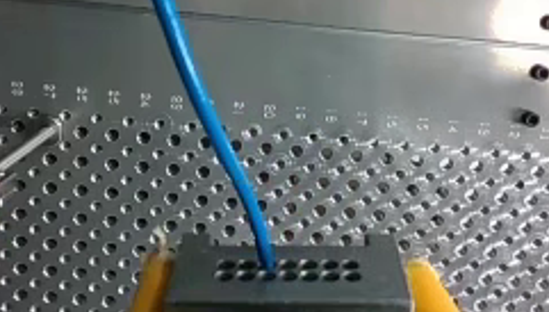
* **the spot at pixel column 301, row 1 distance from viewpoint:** 17 inches
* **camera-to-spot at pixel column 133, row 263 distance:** 18 inches
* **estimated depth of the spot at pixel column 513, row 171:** 18 inches
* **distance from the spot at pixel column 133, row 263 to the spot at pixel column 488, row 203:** 10 inches
